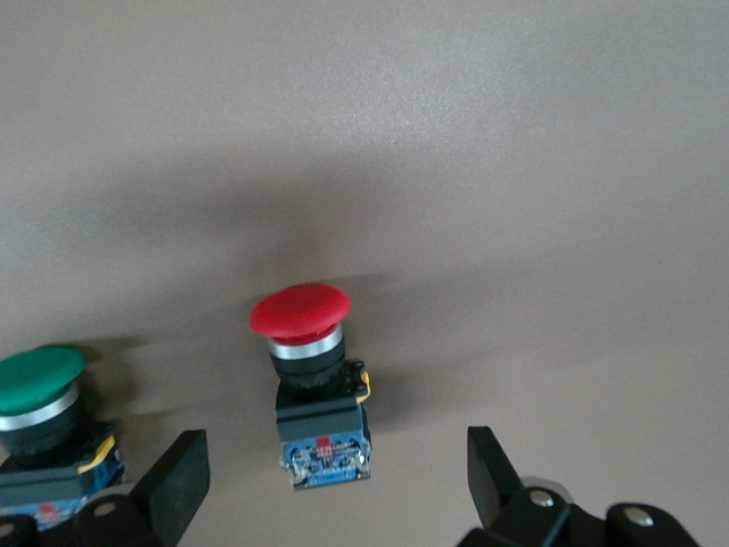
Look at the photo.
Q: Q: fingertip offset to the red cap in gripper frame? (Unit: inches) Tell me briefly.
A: It's 0.5 inches to the left, 1.8 inches up and 0.3 inches forward.
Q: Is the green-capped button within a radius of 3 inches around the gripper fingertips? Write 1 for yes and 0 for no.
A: 0
